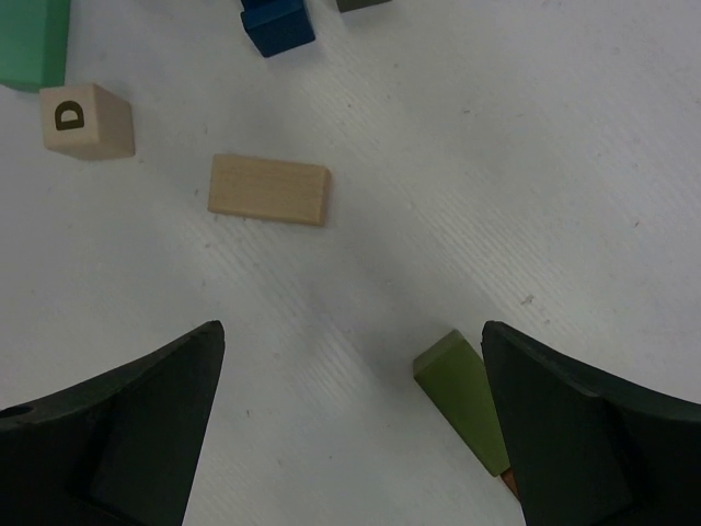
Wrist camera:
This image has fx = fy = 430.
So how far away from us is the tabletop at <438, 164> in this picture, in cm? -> 21.7cm
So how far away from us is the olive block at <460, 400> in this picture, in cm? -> 19.1cm
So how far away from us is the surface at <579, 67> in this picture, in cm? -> 20.8cm
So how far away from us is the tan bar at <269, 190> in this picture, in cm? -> 21.3cm
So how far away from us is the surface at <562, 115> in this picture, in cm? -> 21.0cm
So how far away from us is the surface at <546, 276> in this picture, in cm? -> 21.5cm
